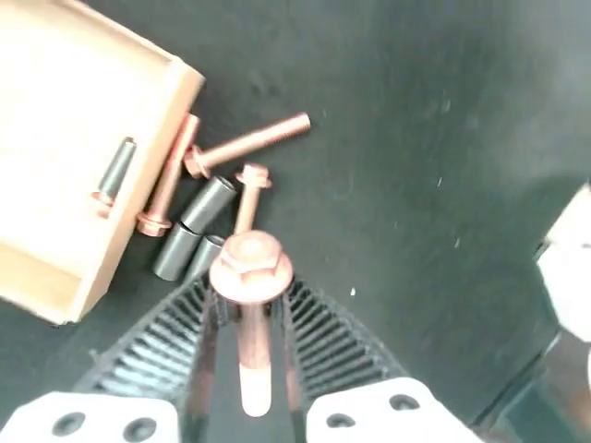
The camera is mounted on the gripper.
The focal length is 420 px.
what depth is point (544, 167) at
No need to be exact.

Looks like 0.25 m.

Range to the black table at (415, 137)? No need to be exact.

It's about 0.26 m away.

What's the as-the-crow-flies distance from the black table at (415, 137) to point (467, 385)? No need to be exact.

I'd say 0.16 m.

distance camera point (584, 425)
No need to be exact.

The depth is 0.25 m.

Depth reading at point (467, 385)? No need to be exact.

About 0.26 m from the camera.

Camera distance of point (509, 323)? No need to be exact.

It's 0.25 m away.

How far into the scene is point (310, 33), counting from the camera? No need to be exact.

Estimated at 0.26 m.

